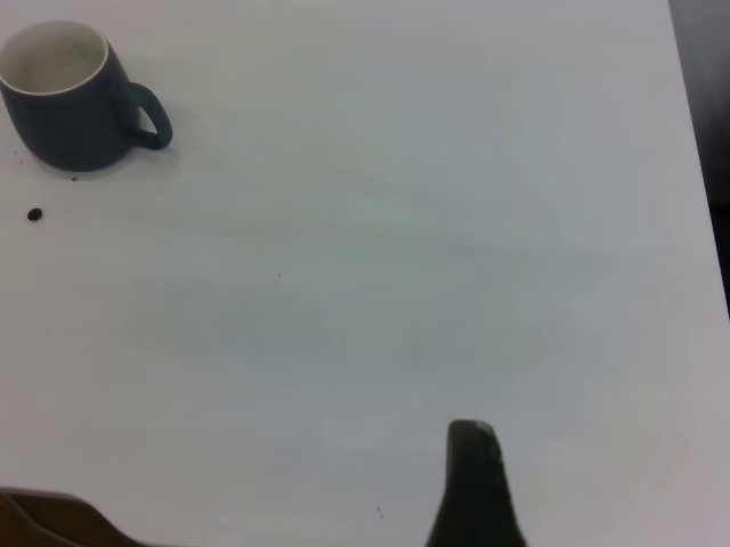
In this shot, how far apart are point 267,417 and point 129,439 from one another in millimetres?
90

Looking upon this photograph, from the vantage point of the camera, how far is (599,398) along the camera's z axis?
1.579ft

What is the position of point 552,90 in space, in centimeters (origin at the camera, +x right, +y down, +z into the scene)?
(17.1, -16.7, 61.6)

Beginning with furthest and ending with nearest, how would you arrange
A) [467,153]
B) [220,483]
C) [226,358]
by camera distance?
[467,153], [226,358], [220,483]

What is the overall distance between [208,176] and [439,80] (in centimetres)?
22.2

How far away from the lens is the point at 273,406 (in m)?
0.471

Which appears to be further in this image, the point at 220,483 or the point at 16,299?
the point at 16,299

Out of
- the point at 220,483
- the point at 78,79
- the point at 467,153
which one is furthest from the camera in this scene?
the point at 467,153

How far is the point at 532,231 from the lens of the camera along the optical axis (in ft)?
1.787

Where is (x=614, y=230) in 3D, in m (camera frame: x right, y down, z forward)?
(0.200, -0.038, 0.547)

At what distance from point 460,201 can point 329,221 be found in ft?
0.351

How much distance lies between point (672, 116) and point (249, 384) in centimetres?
42.7

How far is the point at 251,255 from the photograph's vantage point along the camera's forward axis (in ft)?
1.726

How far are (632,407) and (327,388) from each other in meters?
0.209

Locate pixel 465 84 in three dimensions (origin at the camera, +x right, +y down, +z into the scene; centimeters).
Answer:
(9.5, -17.2, 61.6)

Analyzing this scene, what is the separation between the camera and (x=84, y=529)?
430mm

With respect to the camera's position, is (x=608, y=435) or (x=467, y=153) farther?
(x=467, y=153)

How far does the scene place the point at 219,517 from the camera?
1.429ft

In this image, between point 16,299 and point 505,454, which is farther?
point 16,299

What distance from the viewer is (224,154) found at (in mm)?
571

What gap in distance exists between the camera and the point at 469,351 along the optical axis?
1.623 ft

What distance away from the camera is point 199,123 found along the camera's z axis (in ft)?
1.918

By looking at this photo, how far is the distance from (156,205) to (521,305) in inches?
11.44
